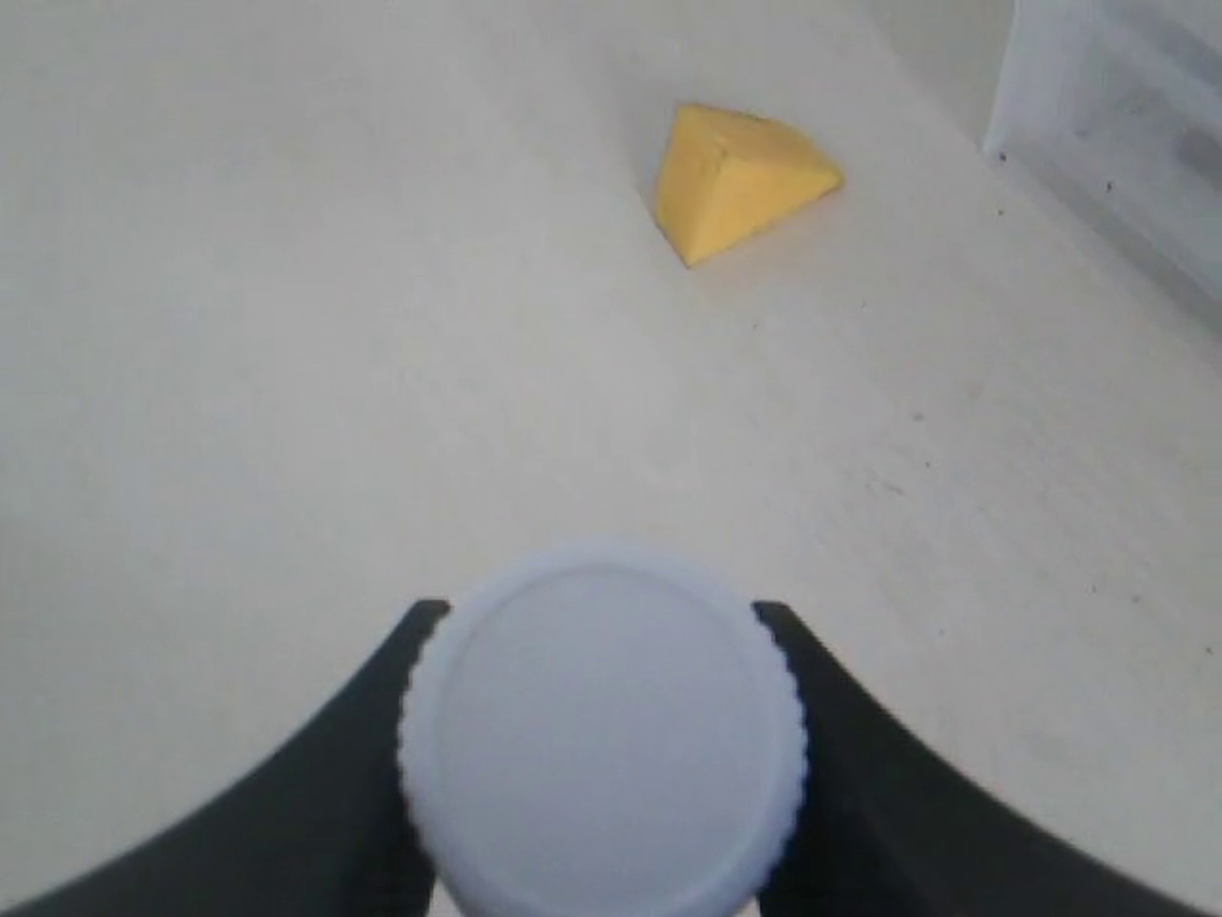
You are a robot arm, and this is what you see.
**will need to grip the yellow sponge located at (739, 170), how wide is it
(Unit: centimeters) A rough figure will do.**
6 centimetres or so.

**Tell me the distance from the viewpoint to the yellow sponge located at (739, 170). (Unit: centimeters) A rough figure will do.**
33 centimetres.

